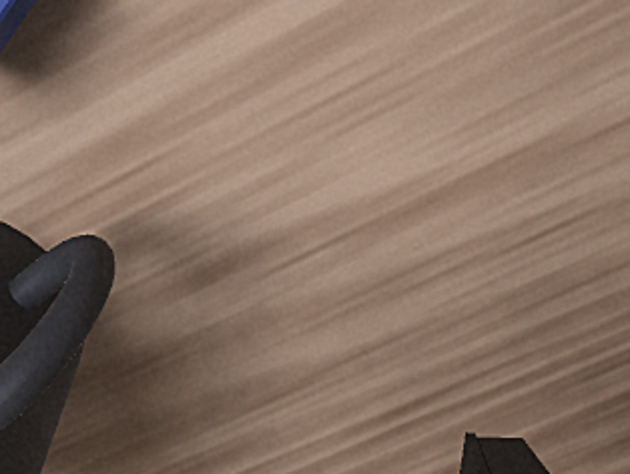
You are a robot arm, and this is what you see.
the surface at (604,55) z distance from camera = 215 mm
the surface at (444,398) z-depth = 264 mm
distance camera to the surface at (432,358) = 256 mm
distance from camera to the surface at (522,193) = 232 mm
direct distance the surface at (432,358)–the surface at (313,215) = 62 mm
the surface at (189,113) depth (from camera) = 215 mm
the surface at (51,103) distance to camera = 211 mm
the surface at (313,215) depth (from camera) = 231 mm
